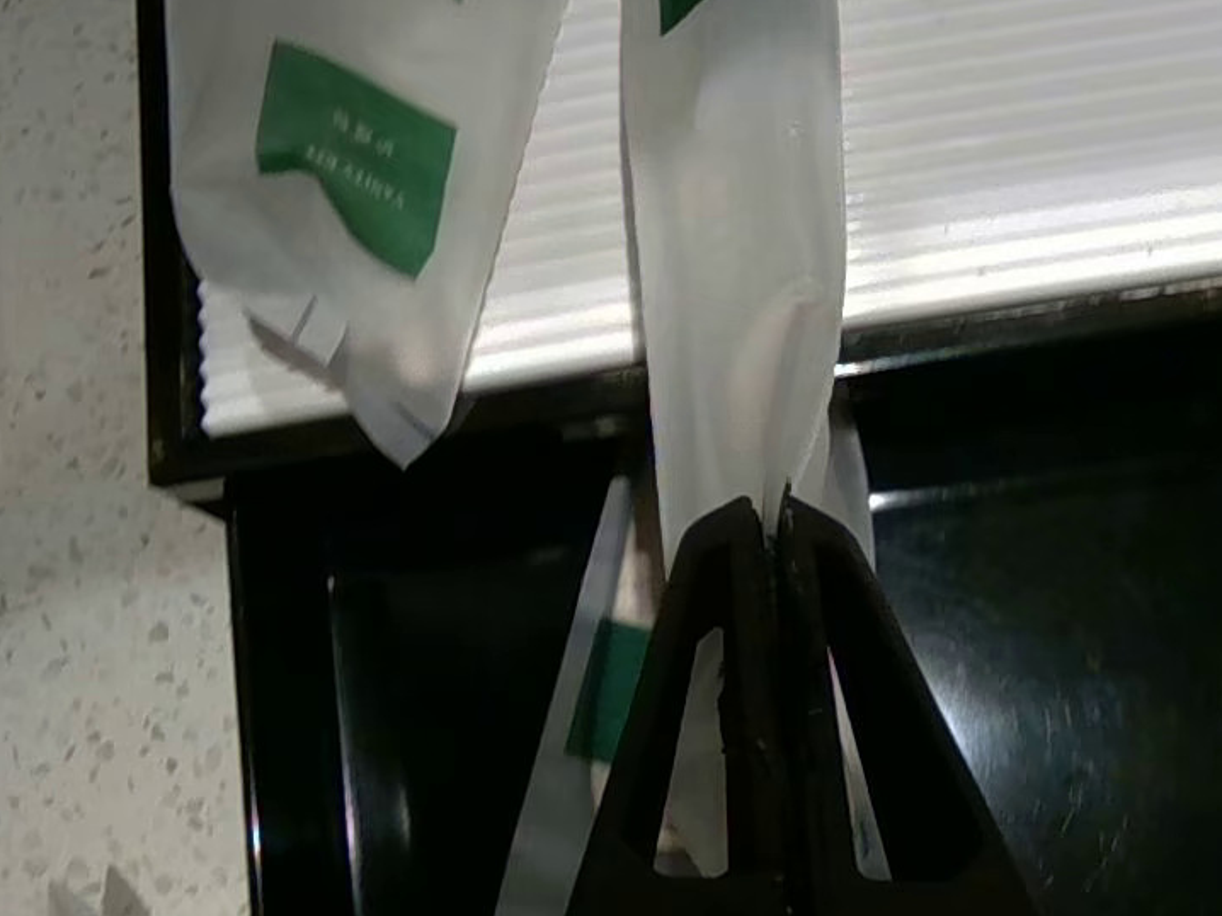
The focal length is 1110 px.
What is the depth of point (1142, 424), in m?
0.22
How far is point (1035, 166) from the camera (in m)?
0.18
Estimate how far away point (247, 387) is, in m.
0.19
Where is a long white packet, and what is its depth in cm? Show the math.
Position in the image: (351, 70)
Edge pixels: (176, 215), (504, 215)
Span in pixels = 504 - 176 = 328 px
Real span: about 5.0 cm
Distance from the camera = focal length * real span / span in pixels = 1110 * 5.0 / 328 = 16.9 cm
